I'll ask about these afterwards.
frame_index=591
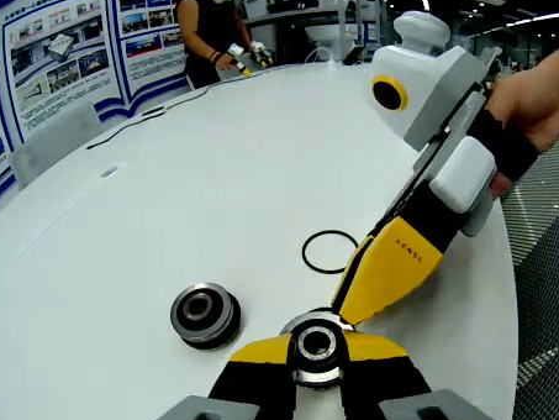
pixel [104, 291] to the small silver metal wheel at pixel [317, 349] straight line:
19.2 cm
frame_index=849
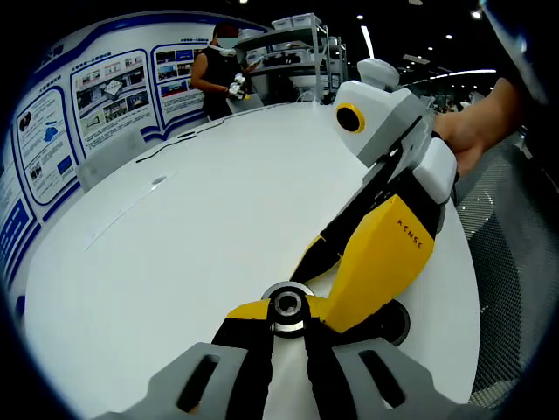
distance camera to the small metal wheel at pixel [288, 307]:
12.4 cm
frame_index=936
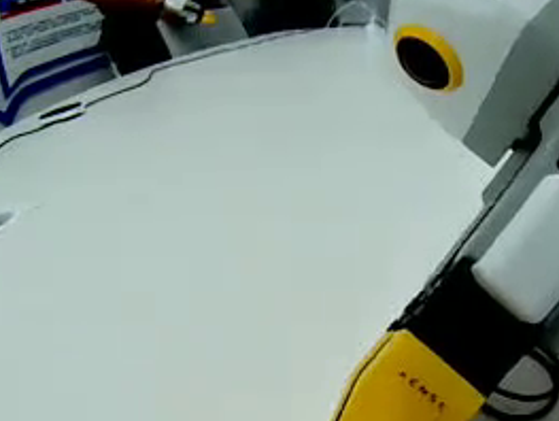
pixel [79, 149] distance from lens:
56.1 cm
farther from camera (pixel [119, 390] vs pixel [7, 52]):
Pixel [7, 52]
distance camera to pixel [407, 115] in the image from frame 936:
49.3 cm
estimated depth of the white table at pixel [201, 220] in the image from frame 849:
23.6 cm
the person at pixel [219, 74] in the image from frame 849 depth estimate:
107.0 cm
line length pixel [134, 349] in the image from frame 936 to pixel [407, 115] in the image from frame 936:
39.9 cm
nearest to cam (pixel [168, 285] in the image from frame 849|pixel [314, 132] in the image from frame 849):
Pixel [168, 285] in the image from frame 849
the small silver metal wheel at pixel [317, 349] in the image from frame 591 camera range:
12.1 cm
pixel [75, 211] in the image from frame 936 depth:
37.6 cm
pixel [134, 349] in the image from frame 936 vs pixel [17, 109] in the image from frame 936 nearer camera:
Pixel [134, 349] in the image from frame 936
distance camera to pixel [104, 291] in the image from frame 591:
19.0 cm
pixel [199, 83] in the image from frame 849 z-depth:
102.9 cm
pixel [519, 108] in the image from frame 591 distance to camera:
10.0 cm
